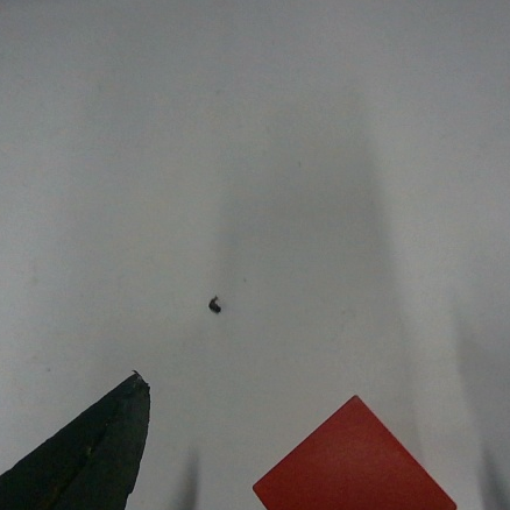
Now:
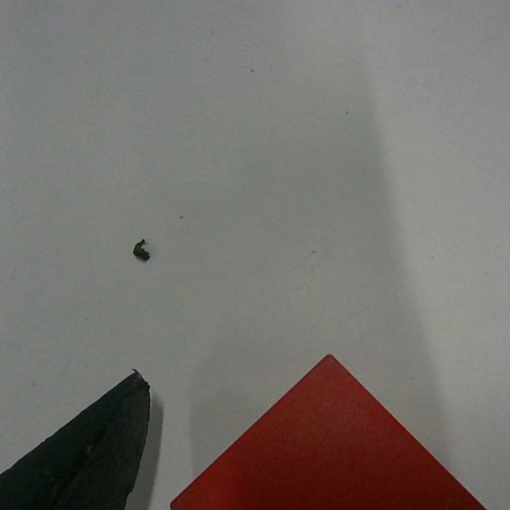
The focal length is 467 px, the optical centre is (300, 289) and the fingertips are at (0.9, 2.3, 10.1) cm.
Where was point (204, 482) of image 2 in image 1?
[273, 475]
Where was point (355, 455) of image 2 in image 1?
[371, 467]
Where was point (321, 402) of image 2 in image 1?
[349, 429]
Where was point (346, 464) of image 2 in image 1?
[364, 468]
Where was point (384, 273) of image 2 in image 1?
[395, 331]
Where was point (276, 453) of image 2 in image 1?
[318, 464]
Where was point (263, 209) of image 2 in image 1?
[306, 280]
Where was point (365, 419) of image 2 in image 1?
[378, 442]
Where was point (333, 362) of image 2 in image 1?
[358, 400]
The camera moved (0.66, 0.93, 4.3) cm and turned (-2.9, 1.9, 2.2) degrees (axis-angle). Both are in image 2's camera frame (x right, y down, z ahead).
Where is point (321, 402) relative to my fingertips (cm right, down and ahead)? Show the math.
Same point in image 1: (349, 429)
Lens distortion: small
Corrected for the turn = (349, 429) rotated by (2.9, -1.9, -2.2) degrees = (338, 402)
Disparity in x = 338 − 321 = 17 px
Pixels from centre = 338 − 300 = 38 px
Depth = (focal length × move right − pixels from centre × move ahead) ÷ disparity = (467 × 0.66 − 38 × 4.3) ÷ 17 = (308.22 − 163.4) ÷ 17 = 144.82 ÷ 17 = 8.5 cm
Right of the camera = (x − centre x) × depth ÷ focal length = (321 − 300) × 8.5 ÷ 467 = 0.4 cm
Down from the camera = (y − centre y) × depth ÷ focal length = (402 − 289) × 8.5 ÷ 467 = 2.1 cm
From the fingertips = (right, down, depth) − fingertips = (0.4, 2.1, 8.5) − (0.9, 2.3, 10.1) = (-0.5, -0.2, -1.6) cm
If I closed now, would that point be between the fingertips? yes
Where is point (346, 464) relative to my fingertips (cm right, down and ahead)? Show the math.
Same point in image 1: (364, 468)
Lens distortion: small, but there's too little parallax to triangulate reliably
Estimated depth ≈ 8.2 cm
Right of the camera = (x − centre x) × depth ÷ focal length = (346 − 300) × 8.2 ÷ 467 = 0.8 cm
Down from the camera = (y − centre y) × depth ÷ focal length = (464 − 289) × 8.2 ÷ 467 = 3.1 cm
From the fingertips = (right, down, depth) − fingertips = (0.8, 3.1, 8.2) − (0.9, 2.3, 10.1) = (-0.1, 0.8, -1.9) cm
If I closed now, would that point be between the fingertips? yes
